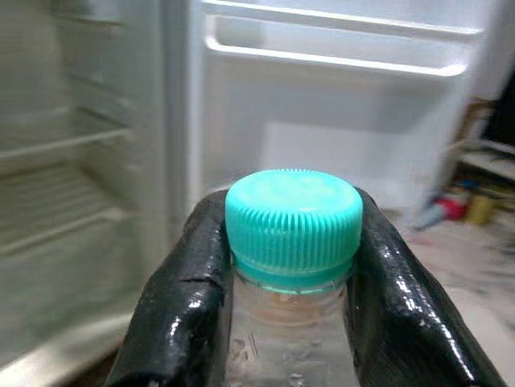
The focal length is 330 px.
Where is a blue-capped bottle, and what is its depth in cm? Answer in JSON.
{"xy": [294, 219], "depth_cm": 6.2}
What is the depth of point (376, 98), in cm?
47.3
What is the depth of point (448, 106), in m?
0.433
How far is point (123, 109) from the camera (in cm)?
58.0
